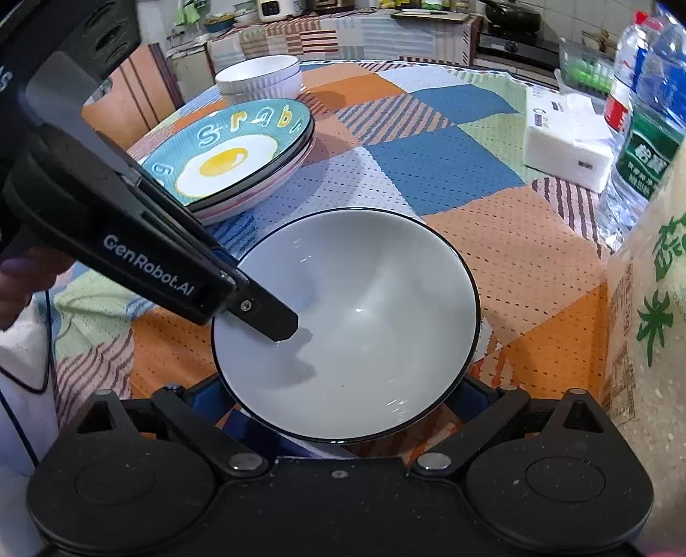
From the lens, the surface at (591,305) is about seventeen centimetres away.
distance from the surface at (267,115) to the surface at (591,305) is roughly thirty-seven centimetres
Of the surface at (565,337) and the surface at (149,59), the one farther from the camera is the surface at (149,59).
